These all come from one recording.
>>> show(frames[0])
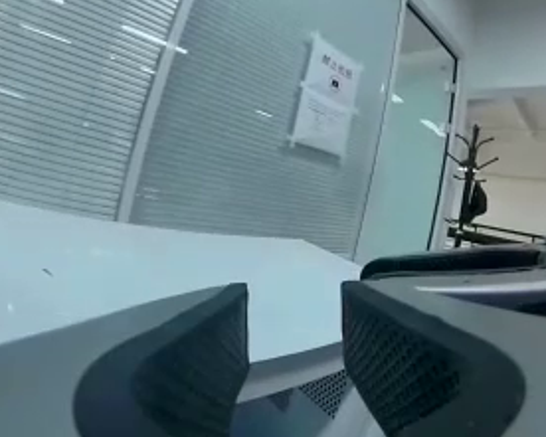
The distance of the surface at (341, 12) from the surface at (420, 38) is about 0.78 meters.
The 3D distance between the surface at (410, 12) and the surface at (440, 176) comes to 1.14 meters.
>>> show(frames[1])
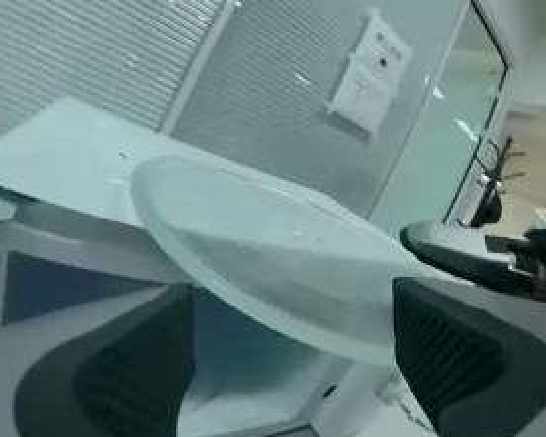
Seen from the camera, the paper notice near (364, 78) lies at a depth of 1.07 meters.
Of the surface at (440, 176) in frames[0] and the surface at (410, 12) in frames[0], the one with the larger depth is the surface at (440, 176) in frames[0].
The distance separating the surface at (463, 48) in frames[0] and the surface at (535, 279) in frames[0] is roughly 2.49 meters.
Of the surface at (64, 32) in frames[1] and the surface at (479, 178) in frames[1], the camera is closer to the surface at (64, 32) in frames[1].
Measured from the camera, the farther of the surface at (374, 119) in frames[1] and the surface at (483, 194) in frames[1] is the surface at (483, 194) in frames[1].
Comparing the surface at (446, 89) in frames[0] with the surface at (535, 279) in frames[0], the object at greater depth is the surface at (446, 89) in frames[0].
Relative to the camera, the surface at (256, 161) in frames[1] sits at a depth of 1.04 meters.
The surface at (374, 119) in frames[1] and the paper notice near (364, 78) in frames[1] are 0.20 meters apart.
